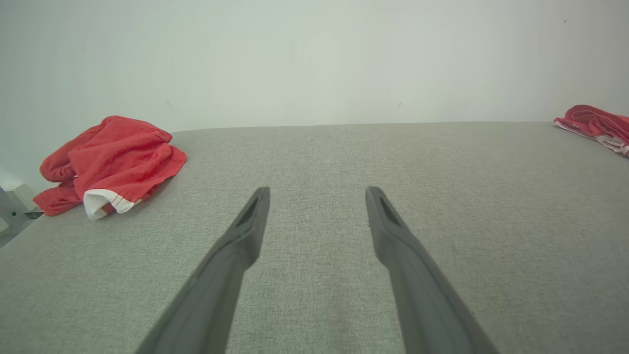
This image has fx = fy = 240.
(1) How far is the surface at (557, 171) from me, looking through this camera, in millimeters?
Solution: It's roughly 300 mm from the lens.
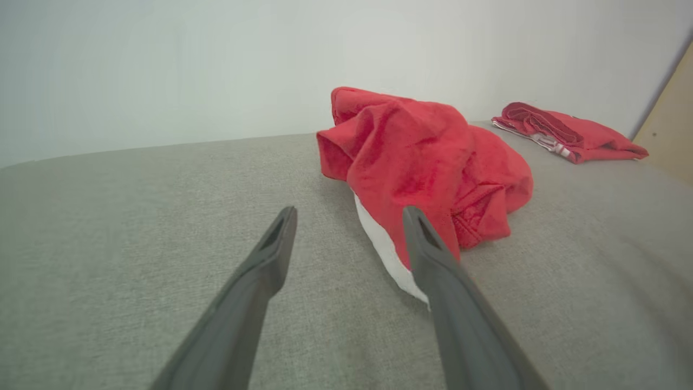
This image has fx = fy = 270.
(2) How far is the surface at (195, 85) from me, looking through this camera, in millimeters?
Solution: It's roughly 471 mm from the lens.
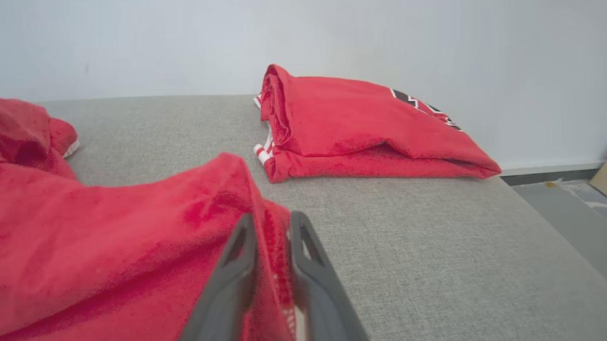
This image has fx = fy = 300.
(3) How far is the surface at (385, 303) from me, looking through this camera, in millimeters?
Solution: It's roughly 166 mm from the lens.
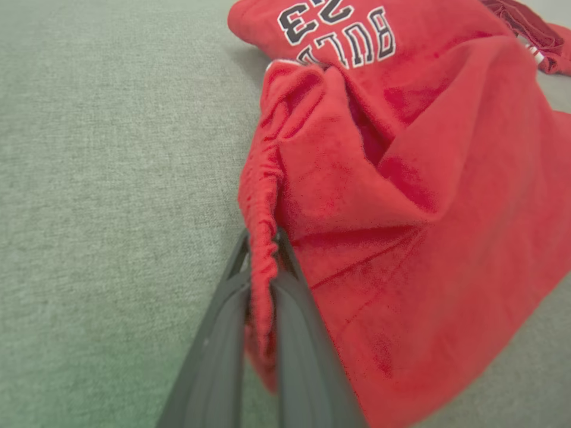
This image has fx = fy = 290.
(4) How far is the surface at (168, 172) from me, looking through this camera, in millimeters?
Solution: It's roughly 133 mm from the lens.
